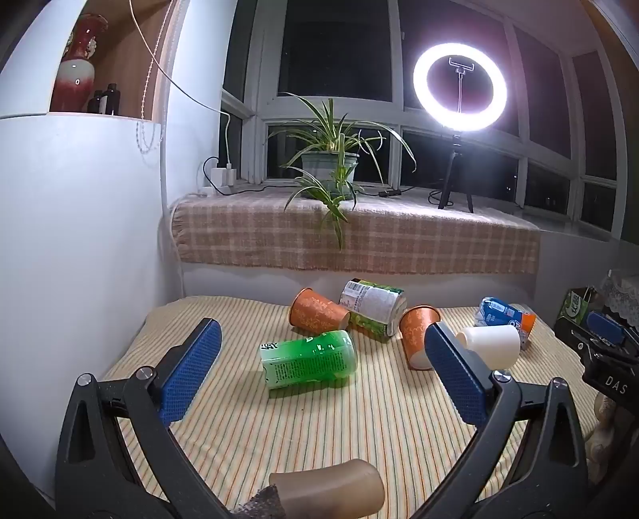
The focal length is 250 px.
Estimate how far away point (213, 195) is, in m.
0.613
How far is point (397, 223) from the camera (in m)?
0.473
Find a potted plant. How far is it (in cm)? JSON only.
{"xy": [320, 153], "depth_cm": 54.7}
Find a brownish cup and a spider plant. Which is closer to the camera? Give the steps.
Brownish cup: pixel (316, 314), depth ≈ 37.5 cm
Spider plant: pixel (322, 134), depth ≈ 55.9 cm
Comparison: 37.5 < 55.9
Closer: brownish cup
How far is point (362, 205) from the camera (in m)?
0.503
